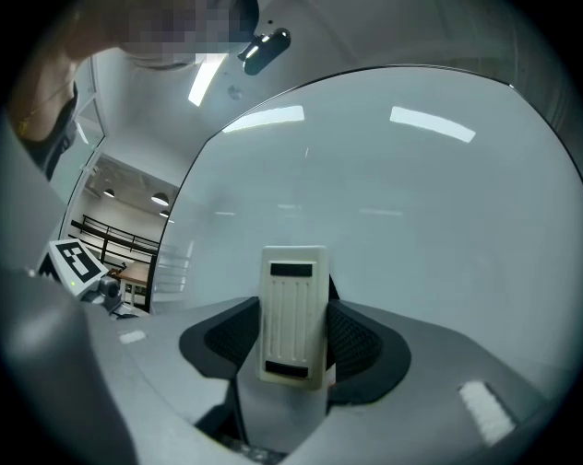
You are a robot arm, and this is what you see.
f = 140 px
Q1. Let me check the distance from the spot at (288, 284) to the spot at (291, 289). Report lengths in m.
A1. 0.004 metres

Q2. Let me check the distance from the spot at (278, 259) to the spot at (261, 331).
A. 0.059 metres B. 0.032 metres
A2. A

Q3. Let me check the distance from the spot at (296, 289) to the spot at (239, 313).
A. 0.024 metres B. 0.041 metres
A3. B

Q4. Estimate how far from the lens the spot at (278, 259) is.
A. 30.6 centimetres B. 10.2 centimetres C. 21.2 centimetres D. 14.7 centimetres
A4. B

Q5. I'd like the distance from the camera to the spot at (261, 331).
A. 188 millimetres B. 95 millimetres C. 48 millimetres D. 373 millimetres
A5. B

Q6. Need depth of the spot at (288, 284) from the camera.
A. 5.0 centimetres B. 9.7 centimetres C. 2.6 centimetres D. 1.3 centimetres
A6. B

